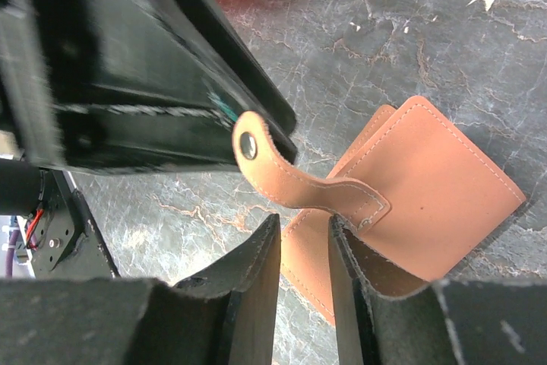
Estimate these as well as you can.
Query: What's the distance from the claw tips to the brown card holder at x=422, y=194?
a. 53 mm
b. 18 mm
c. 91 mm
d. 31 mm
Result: a. 53 mm
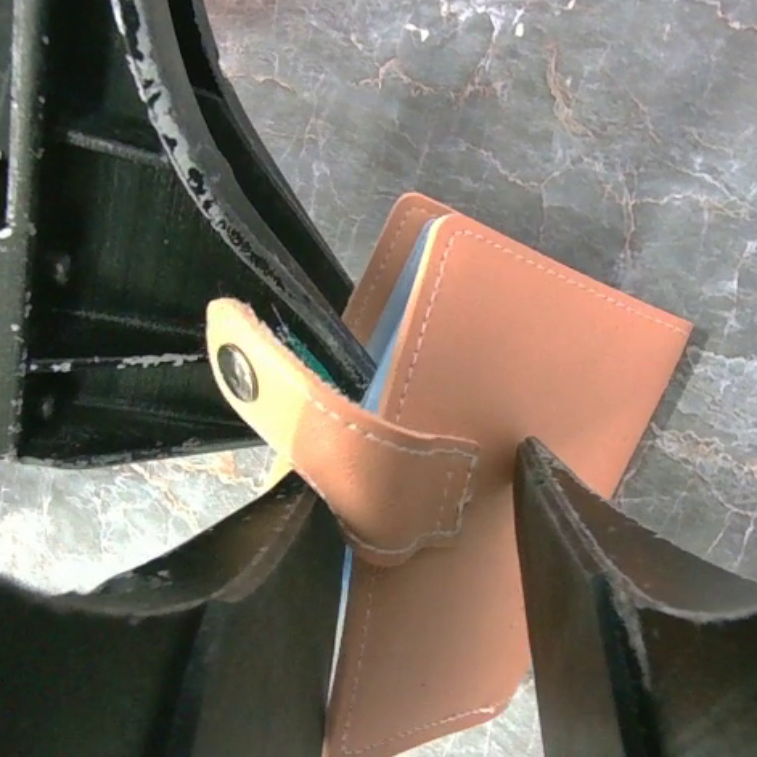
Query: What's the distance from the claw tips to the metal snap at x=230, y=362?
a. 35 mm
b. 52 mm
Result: b. 52 mm
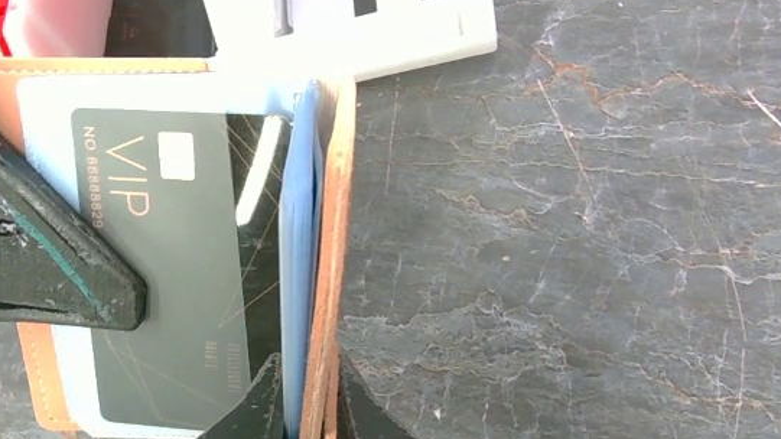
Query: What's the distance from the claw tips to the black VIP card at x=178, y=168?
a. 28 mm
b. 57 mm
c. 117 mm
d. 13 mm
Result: b. 57 mm
